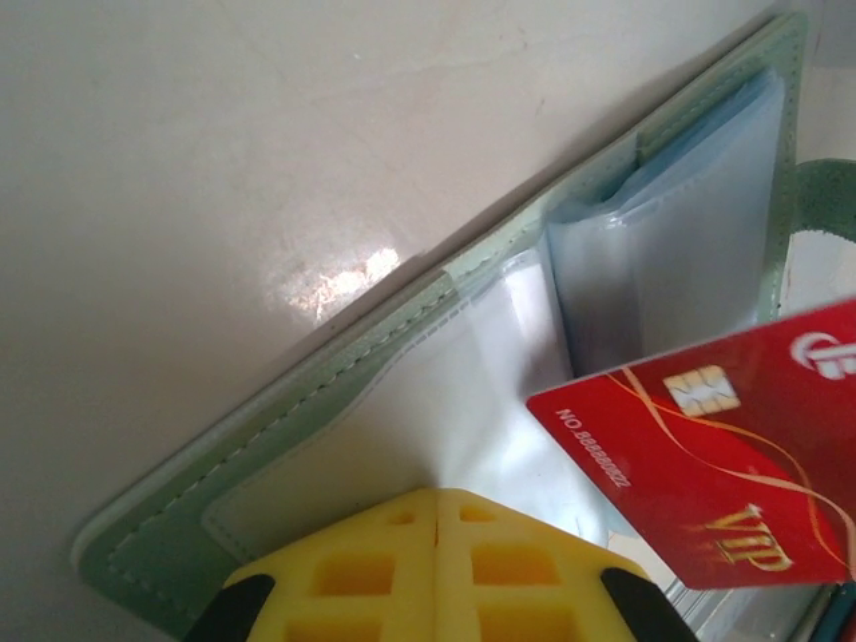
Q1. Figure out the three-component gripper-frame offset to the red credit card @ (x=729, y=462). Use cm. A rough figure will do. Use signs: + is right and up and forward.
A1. (5, 1, 0)

